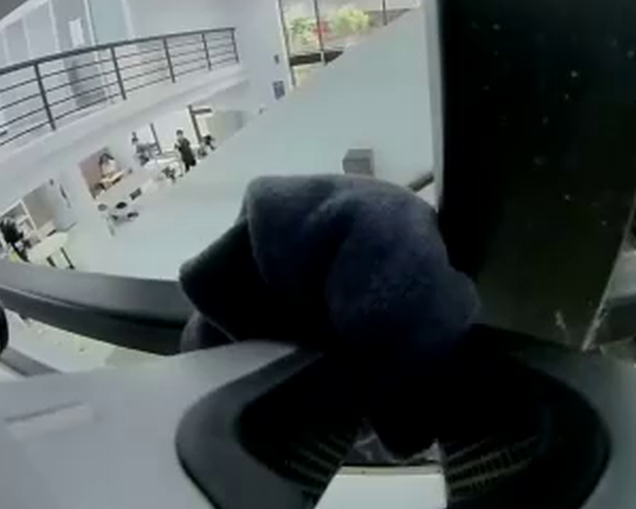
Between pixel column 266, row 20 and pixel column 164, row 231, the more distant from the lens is pixel column 266, row 20.
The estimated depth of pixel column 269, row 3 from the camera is 6.41 m.
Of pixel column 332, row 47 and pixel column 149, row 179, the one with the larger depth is pixel column 332, row 47.
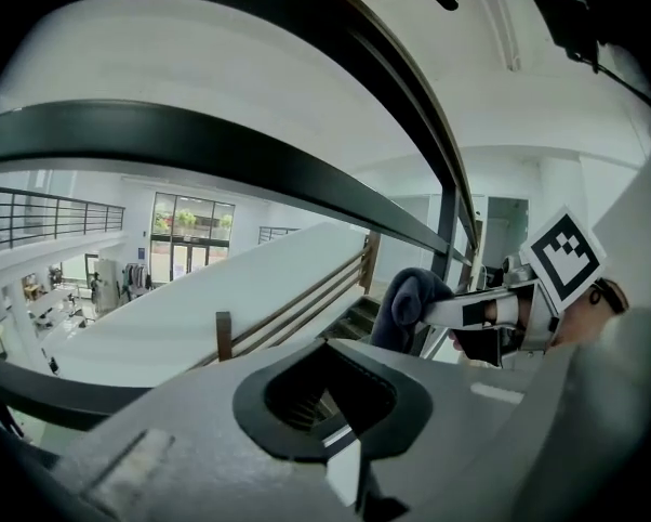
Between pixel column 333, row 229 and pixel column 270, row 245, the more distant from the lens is pixel column 333, row 229.
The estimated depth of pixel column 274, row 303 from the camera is 1.69 m.
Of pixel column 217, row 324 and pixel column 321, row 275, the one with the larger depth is pixel column 321, row 275.
